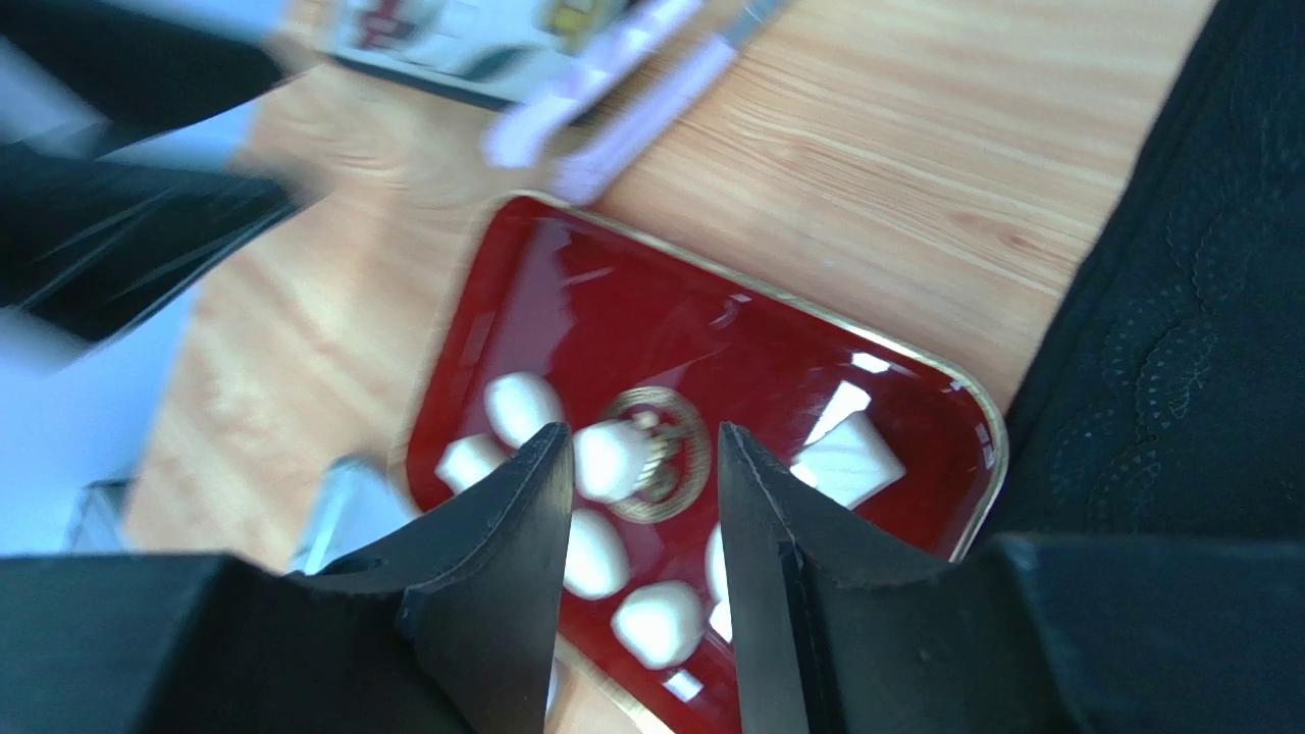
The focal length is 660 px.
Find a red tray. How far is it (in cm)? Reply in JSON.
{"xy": [595, 309], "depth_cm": 29.3}
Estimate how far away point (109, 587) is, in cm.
3.4
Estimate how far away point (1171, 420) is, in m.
0.18
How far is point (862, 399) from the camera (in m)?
0.23
